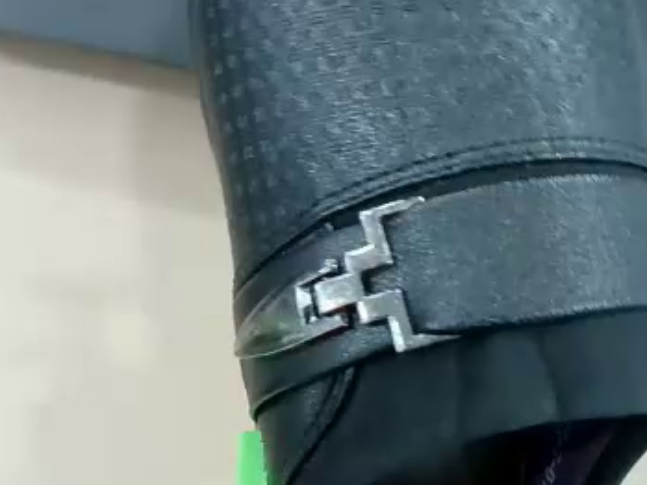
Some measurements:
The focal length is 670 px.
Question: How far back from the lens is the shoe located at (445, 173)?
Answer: about 0.095 meters

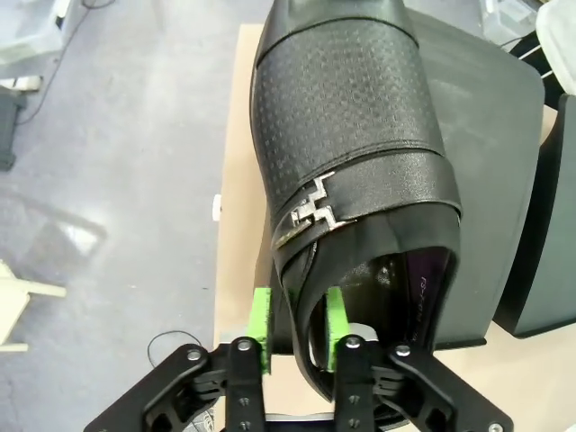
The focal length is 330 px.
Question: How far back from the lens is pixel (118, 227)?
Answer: about 1.074 meters

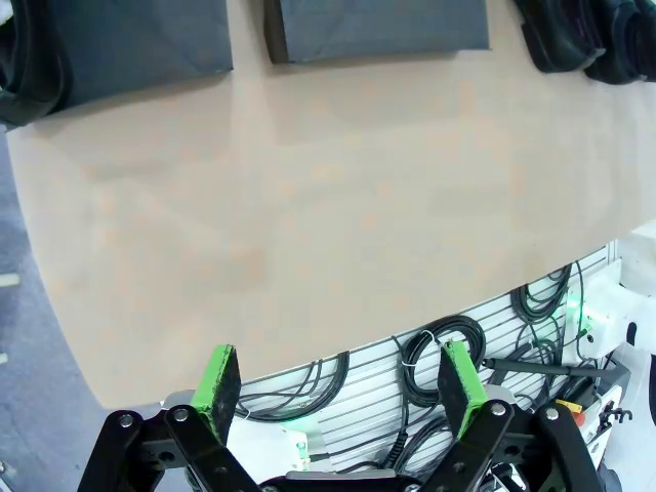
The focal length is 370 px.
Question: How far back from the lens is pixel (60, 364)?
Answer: about 1.133 meters

